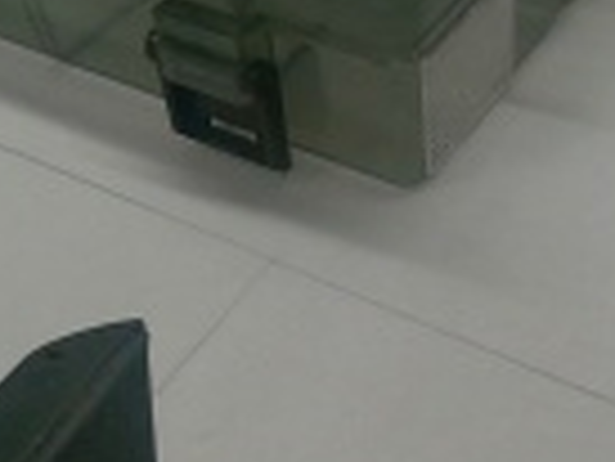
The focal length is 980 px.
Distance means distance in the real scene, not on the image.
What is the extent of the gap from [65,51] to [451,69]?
9.8cm

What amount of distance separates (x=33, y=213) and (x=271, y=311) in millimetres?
59

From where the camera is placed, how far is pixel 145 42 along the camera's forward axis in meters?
0.19

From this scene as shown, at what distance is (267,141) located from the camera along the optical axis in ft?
0.62

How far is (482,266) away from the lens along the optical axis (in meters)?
0.18

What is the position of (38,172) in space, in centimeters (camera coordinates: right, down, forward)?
(-5.6, -1.2, 21.2)

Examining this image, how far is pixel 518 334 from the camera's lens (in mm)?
165

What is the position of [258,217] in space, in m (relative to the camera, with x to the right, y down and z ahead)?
(-0.009, -0.002, 0.194)

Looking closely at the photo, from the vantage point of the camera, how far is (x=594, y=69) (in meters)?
0.21

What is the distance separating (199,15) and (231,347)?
60 mm

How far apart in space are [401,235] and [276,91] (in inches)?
1.38

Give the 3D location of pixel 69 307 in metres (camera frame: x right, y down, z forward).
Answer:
(-0.043, 0.015, 0.185)

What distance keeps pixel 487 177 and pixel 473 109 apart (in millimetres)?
14

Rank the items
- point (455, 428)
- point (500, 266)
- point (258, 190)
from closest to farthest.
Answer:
point (455, 428) < point (500, 266) < point (258, 190)

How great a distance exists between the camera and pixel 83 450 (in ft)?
0.26

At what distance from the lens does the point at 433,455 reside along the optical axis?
15.1 cm

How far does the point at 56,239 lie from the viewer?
198 millimetres

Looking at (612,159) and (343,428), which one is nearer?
(343,428)

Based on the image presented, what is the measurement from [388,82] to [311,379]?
2.10 inches

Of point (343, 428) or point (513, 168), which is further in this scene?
point (513, 168)

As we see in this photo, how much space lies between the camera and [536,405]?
0.15 m

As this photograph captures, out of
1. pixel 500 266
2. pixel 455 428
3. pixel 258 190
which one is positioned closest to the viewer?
pixel 455 428

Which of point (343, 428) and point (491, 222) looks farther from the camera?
point (491, 222)
